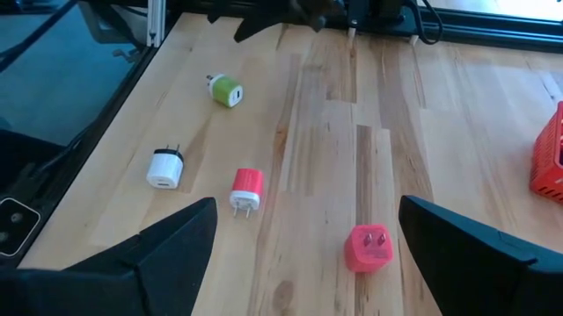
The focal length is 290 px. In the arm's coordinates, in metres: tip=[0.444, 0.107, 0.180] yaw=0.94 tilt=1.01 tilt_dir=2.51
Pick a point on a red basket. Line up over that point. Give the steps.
Red basket: pixel (546, 176)
Going straight down, the gripper lands at: (300, 303)
Offset right in the image ≈ 0.271 m
Offset up in the image ≈ 0.120 m
Image right, in the arm's axes = (cos(yaw), sin(yaw)) = (cos(0.94), sin(0.94)) = (0.590, 0.808)
Image up, in the arm's axes = (-sin(yaw), cos(yaw)) = (-0.808, 0.590)
Move = offset right · image right + offset up · image up = 0.271 · (0.590, 0.808) + 0.120 · (-0.808, 0.590) = (0.063, 0.290) m
New position = tip + move = (0.444, 0.107) + (0.063, 0.290) = (0.507, 0.397) m
Distance to move = √(0.063² + 0.290²) = 0.297 m
Lined up to begin with (within 0.02 m)? 0.297 ≥ 0.02, so no
